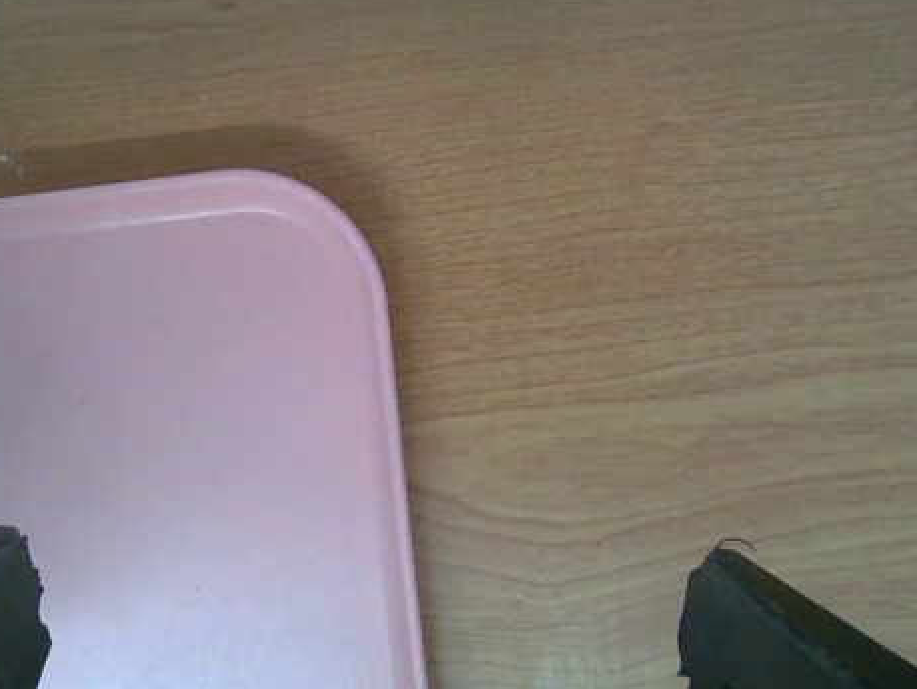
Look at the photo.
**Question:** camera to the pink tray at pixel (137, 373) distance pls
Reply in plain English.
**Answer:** That's 7.8 inches.

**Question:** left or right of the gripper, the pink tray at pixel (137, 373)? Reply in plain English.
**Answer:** Easy: left.

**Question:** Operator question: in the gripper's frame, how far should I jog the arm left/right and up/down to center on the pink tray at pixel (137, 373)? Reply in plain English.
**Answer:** You'd move 2.3 inches to the left and 1.2 inches down.

